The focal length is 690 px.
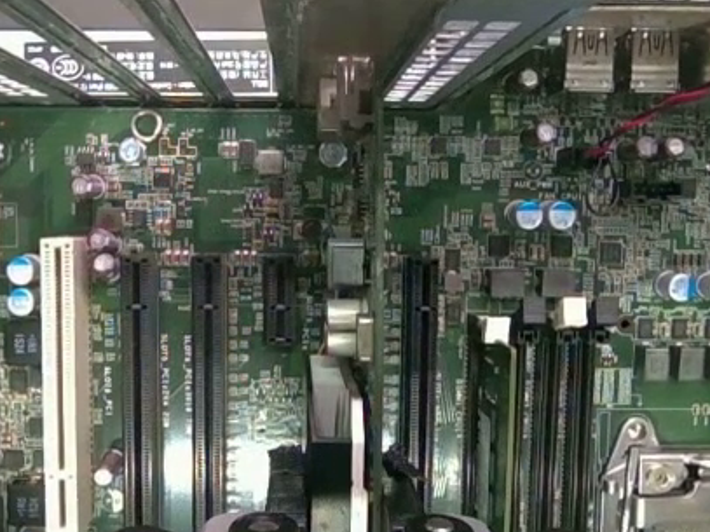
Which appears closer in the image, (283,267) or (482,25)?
(482,25)

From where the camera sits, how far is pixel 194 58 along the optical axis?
14.4 centimetres

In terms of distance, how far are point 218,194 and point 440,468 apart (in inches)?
4.12

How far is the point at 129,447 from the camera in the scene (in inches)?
7.85

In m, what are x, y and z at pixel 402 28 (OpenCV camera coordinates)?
(0.008, -0.039, 0.114)

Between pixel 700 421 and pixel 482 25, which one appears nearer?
pixel 482 25

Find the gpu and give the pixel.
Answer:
[339, 510]

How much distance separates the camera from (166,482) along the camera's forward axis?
0.663ft

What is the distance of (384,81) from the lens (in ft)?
0.509

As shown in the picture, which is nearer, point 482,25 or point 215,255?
point 482,25

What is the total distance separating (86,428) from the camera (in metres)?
0.195

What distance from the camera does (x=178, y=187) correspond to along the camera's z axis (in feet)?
0.646

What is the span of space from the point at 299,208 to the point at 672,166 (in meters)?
0.110

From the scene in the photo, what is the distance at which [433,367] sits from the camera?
0.671 feet

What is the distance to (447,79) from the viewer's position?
157 millimetres

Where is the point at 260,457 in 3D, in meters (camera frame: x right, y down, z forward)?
(-0.028, 0.057, 0.204)

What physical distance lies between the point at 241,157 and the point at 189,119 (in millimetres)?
19

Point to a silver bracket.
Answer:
(342, 91)

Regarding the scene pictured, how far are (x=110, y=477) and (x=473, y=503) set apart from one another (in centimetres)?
10.8
